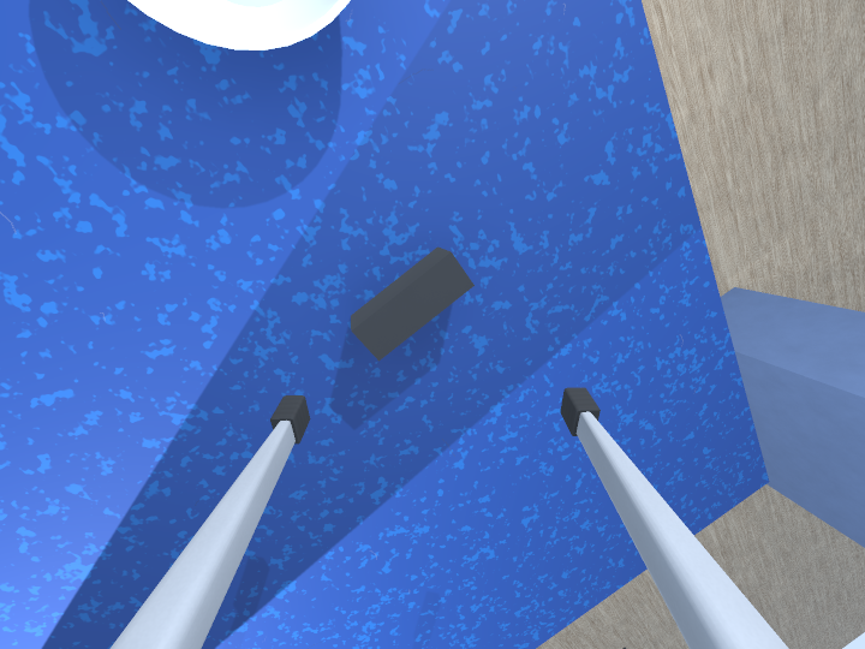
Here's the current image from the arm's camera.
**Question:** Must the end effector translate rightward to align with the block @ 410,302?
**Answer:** No.

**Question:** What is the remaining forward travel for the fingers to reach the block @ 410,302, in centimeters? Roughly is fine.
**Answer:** Roughly 5 cm ahead of the tips.

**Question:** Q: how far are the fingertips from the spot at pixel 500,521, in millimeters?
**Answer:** Close to 195 mm.

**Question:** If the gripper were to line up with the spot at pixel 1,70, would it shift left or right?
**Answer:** Easy: left.

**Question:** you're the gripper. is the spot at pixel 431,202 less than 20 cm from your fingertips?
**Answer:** Yes.

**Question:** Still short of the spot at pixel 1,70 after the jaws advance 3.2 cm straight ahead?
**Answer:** Yes.

